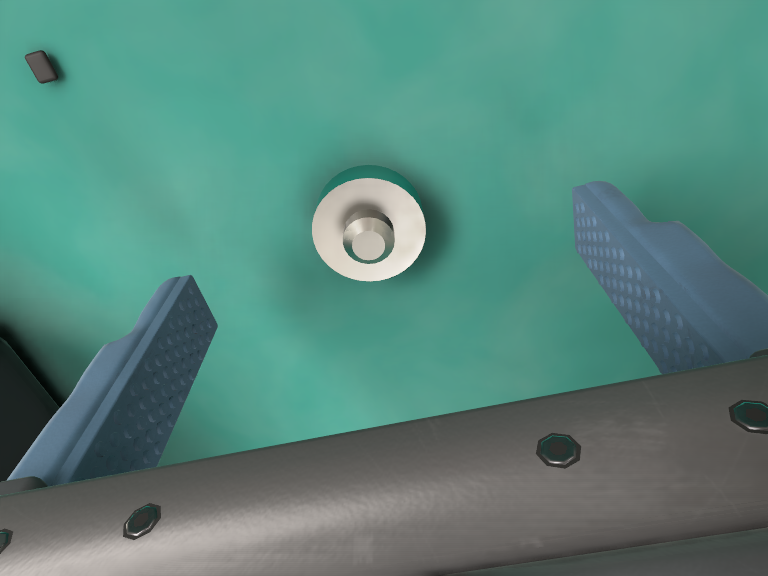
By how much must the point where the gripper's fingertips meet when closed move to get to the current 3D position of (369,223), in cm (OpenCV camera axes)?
(-0.4, -1.1, 0.2)

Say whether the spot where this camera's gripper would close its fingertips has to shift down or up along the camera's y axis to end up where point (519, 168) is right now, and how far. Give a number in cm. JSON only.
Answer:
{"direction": "up", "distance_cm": 3.0}

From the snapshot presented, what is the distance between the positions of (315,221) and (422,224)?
0.03 m

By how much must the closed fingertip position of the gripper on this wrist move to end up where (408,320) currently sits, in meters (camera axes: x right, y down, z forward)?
(0.010, 0.020, 0.045)

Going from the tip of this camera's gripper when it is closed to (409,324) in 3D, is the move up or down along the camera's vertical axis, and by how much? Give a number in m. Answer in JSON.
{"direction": "down", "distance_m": 0.022}

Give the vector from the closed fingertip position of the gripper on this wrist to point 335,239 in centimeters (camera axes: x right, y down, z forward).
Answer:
(-1.5, -0.8, 1.3)

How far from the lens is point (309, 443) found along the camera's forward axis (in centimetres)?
6.7

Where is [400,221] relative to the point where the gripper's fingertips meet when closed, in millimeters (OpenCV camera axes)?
(6, -13, 10)

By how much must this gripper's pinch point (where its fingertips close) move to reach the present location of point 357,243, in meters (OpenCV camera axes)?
(-0.007, -0.006, 0.004)

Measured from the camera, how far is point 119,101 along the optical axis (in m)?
0.15

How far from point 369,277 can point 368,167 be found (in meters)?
0.04

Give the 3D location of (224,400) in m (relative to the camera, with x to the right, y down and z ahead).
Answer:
(-0.067, 0.047, 0.218)

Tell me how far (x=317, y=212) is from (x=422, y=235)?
0.03m

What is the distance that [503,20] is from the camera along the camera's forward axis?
0.14 m

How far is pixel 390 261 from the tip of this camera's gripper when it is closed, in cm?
1.8

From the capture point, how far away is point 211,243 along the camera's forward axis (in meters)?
0.18

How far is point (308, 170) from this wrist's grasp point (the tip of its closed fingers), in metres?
0.04

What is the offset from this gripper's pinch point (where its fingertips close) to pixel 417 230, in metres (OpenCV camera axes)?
(0.011, -0.010, 0.011)

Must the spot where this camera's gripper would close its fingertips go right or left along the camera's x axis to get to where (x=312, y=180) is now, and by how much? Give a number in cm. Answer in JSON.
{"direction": "left", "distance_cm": 2.2}

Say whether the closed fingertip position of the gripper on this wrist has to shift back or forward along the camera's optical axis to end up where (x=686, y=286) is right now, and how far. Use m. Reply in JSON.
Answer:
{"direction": "back", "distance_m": 0.058}
